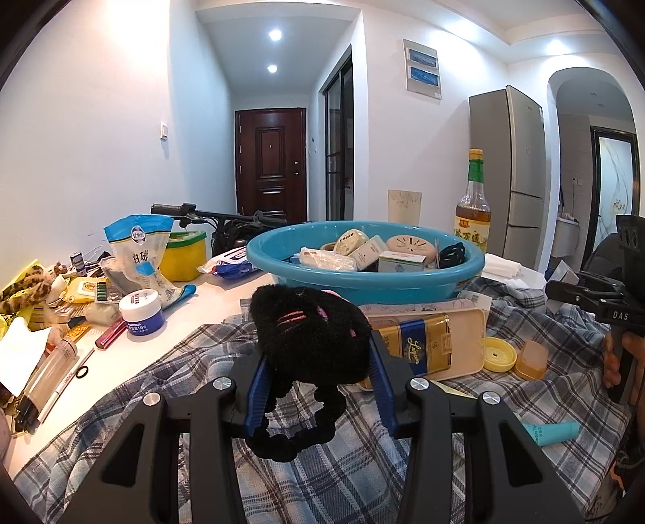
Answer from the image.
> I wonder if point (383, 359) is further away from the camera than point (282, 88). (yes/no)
no
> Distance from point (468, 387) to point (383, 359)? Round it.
0.2 m
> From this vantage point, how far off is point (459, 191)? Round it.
1.7 m
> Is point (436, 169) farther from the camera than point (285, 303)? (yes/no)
yes
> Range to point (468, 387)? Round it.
0.2 m
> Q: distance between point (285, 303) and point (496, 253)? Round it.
2.0 m
